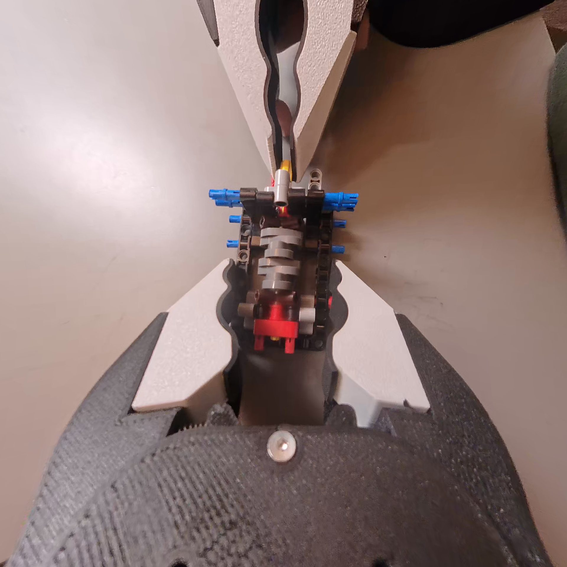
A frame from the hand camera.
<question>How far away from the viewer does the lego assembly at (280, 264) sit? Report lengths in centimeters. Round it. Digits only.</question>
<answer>12</answer>
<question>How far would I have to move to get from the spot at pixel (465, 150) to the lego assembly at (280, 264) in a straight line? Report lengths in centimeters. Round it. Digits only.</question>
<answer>17</answer>
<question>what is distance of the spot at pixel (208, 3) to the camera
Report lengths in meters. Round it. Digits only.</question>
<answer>0.10</answer>
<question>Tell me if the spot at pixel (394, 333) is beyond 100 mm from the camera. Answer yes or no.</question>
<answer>no</answer>
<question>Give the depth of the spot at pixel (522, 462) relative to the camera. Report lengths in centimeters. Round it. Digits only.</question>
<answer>13</answer>
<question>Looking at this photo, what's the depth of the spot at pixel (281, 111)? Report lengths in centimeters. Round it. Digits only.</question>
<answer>16</answer>
